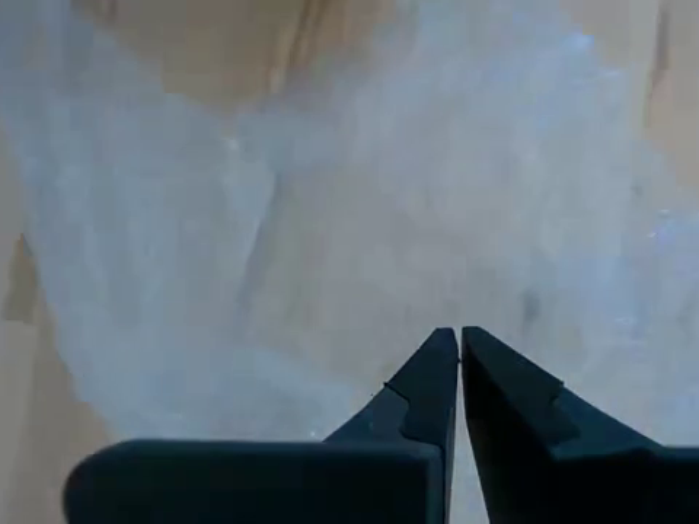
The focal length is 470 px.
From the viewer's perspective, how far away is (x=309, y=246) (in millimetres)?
206

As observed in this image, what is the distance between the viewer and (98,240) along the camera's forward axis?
0.215 metres

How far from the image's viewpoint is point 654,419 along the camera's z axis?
0.188 meters

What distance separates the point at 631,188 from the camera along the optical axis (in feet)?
0.642

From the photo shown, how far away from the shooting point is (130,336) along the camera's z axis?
211 millimetres

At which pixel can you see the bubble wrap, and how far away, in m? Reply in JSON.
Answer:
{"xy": [411, 315], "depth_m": 0.201}

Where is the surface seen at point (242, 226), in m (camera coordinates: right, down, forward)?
(-0.045, -0.015, 0.210)

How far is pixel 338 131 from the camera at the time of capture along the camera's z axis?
20.8 centimetres

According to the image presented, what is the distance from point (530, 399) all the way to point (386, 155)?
155mm

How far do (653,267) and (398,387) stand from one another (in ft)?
0.573

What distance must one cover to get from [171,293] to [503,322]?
0.143m

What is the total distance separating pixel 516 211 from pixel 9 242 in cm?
22.0

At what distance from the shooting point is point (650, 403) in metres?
0.189

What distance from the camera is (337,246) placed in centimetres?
20.5

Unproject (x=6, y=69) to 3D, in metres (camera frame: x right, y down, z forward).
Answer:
(-0.148, -0.084, 0.223)
